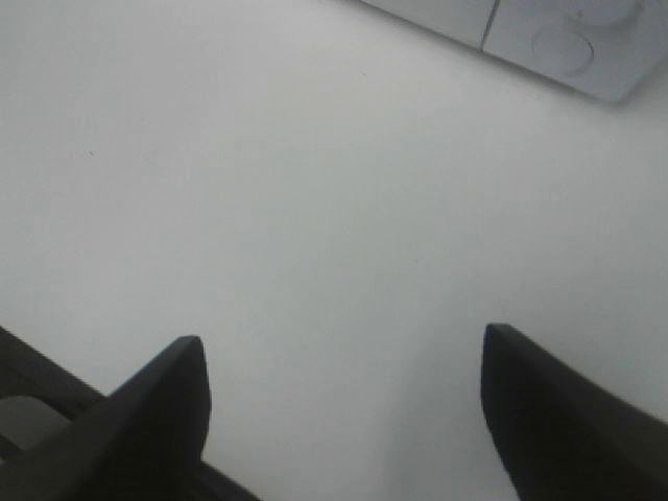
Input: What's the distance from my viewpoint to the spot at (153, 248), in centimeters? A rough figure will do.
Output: 34 cm.
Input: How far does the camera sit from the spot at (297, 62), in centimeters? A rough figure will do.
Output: 38 cm.
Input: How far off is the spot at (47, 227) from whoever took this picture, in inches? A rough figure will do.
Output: 14 in.
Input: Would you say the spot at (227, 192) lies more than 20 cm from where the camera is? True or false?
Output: True.
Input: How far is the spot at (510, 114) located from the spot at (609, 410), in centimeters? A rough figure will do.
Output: 30 cm.
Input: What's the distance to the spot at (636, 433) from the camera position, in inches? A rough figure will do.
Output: 3 in.
